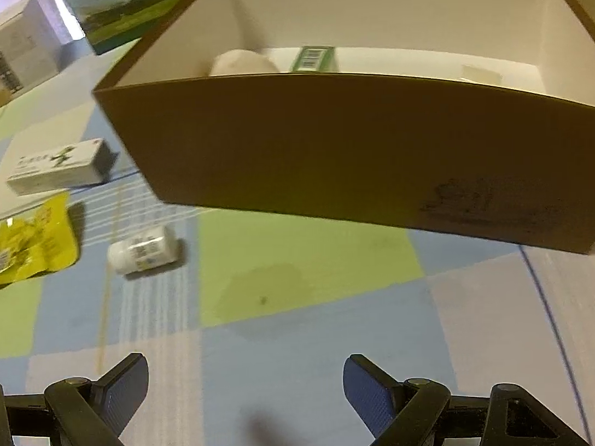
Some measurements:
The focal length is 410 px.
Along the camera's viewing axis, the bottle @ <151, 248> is 11.1 in out.
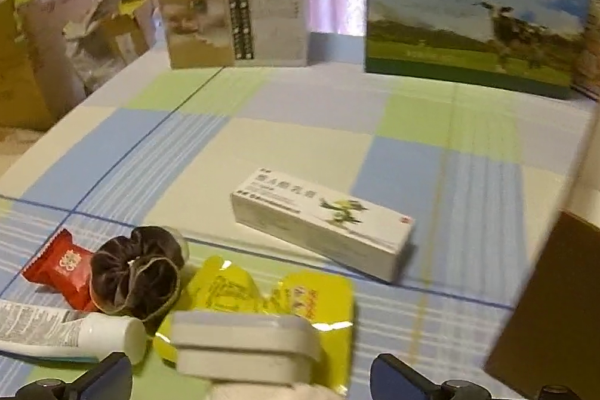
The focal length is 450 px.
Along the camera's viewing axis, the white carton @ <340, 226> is 11.2 in out.
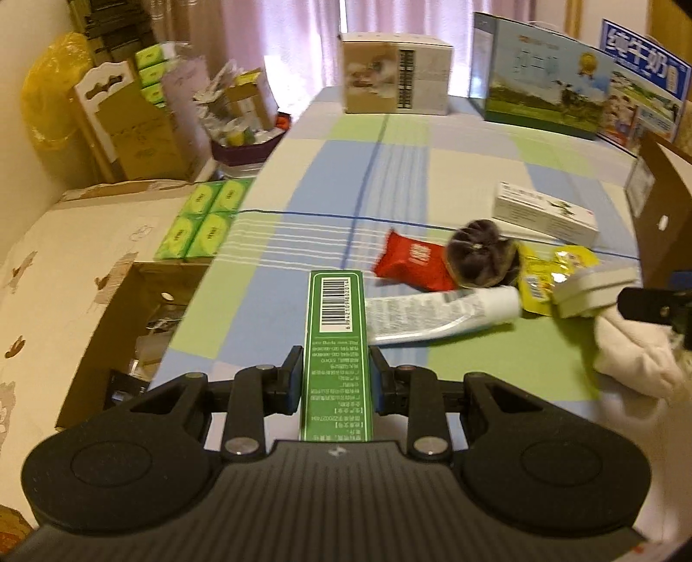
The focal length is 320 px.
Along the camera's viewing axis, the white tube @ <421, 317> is 8.9 in out.
